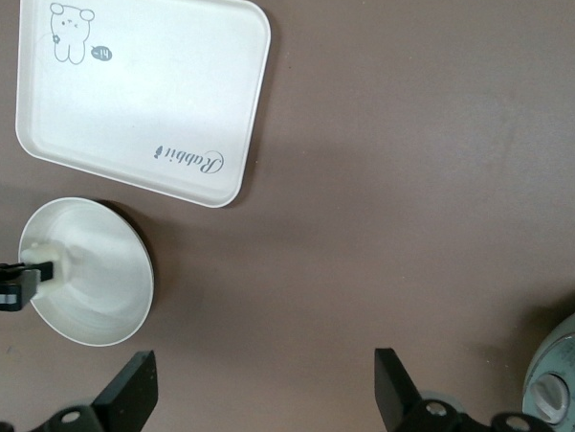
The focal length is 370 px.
The point at (517, 204) nearer to the lens than the point at (287, 418)? Yes or no?

yes

The point at (492, 174): less than 20 cm from camera? Yes or no?

no

What's the spatial distance between the point at (237, 120) and the point at (287, 418)? [centimetres] Round it. Tell me briefly.

Roughly 37 cm.

Any idea how far the point at (565, 362) is from the point at (492, 174)? [centimetres] Round it. Tell me briefly.

Somewhere around 18 cm.

How far is the point at (517, 204) located from the point at (477, 40)? [centimetres] Round it. Tell me briefly.

About 16 cm apart.

What depth would a depth sensor at the camera report for the point at (565, 362)? [centimetres] Round it. Tell me briefly.

Somewhere near 31 cm.

please estimate depth for the point at (237, 120)
[centimetres] Round it. Tell me briefly.

Its depth is about 41 cm.

Report the depth value at the point at (536, 192). [centimetres] Round it. Tell me briefly.

Around 36 cm.

